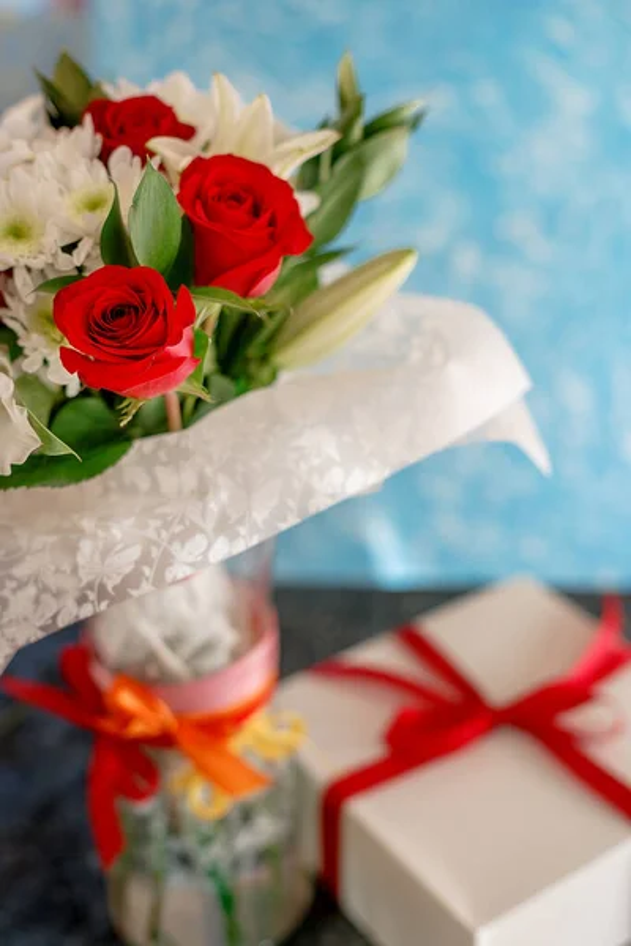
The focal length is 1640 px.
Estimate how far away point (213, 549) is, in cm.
73.8
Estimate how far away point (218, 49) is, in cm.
110.8
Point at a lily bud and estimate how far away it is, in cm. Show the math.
Pixel: (339, 309)
Opposite edges: (275, 363), (415, 251)
Span in the image = sqrt((415 - 275)^2 + (363 - 251)^2) = 179 px
Physical span ≈ 8.4 cm
Depth = focal length * physical span / span in the image = 1640 * 8.4 / 179 = 77.0 cm
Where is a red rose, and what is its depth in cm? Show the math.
Pixel: (240, 223)
Opposite edges: (213, 158), (268, 287)
Span in the image = sqrt((268 - 213)^2 + (287 - 158)^2) = 140 px
Physical span ≈ 6.0 cm
Depth = focal length * physical span / span in the image = 1640 * 6.0 / 140 = 70.3 cm
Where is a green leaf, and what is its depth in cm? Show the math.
Pixel: (155, 223)
Opposite edges: (149, 161), (158, 271)
Span in the image = sqrt((158 - 149)^2 + (271 - 161)^2) = 110 px
Physical span ≈ 4.6 cm
Depth = focal length * physical span / span in the image = 1640 * 4.6 / 110 = 68.6 cm
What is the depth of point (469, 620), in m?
1.065
